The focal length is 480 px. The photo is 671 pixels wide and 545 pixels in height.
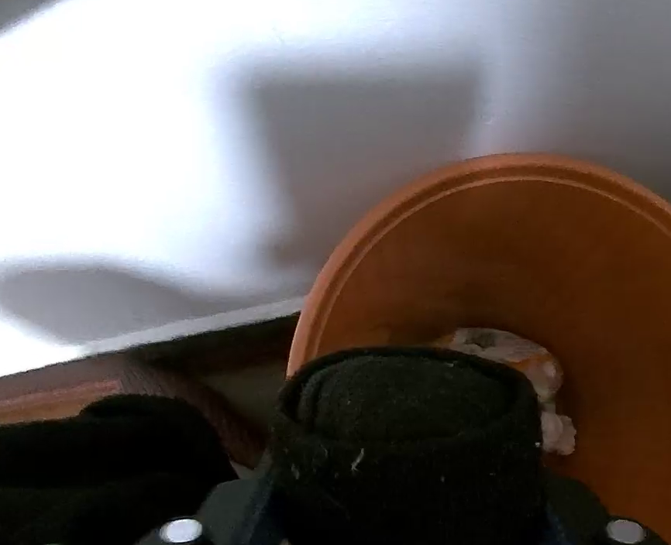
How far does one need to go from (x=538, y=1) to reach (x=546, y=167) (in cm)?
9.1

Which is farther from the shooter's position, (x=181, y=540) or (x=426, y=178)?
(x=426, y=178)

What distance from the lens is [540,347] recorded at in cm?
35.4

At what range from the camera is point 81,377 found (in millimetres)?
410

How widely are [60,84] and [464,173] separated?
0.550ft

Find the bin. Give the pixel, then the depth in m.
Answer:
[652, 318], 0.239 m

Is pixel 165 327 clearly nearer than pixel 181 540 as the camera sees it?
No

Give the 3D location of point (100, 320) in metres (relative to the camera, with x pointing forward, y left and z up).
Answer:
(0.328, 0.178, -0.031)

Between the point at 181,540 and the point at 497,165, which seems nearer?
the point at 181,540

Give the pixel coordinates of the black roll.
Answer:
(403, 443)

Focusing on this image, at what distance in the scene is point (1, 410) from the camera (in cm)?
43.4

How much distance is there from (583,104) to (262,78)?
0.449 feet

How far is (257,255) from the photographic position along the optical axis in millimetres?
282

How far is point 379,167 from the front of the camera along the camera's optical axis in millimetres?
219

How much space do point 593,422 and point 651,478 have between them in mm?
88

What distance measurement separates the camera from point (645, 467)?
9.90 inches

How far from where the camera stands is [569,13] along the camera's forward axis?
0.13 meters

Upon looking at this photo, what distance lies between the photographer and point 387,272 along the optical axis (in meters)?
0.23

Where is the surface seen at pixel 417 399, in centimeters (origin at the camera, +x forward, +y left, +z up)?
(8.7, -1.5, -2.4)
